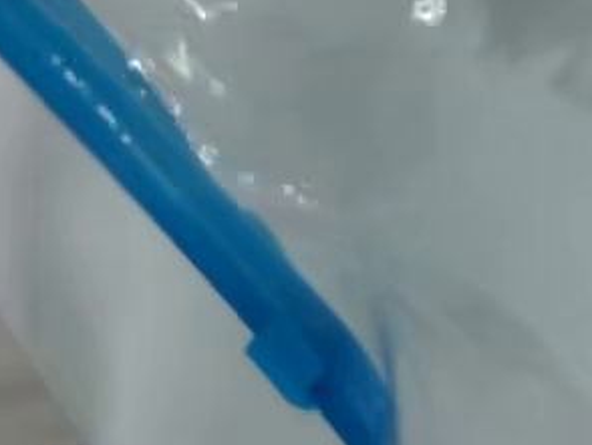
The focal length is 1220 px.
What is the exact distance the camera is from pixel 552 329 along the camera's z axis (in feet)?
1.059

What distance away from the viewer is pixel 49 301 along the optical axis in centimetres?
67.3

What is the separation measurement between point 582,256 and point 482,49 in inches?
2.72

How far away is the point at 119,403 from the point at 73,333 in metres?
0.066

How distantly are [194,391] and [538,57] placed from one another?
0.825 feet

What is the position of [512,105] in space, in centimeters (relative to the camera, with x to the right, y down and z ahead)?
(6.0, -3.2, 33.5)

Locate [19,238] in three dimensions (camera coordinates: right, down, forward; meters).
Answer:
(-0.157, 0.009, 0.713)

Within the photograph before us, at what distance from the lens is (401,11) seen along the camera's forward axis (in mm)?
376

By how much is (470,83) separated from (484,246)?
1.85 inches

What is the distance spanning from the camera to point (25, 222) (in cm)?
70.4

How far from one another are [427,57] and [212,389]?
0.651ft

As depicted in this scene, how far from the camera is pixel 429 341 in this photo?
362mm

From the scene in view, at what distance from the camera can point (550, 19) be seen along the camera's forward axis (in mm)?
323

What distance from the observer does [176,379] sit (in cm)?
53.5

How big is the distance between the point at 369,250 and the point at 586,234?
89 mm

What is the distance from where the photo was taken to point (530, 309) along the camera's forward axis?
1.082ft

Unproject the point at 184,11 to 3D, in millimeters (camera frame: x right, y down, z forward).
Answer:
(-43, -82, 480)

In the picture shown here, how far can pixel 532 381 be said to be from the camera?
12.98 inches
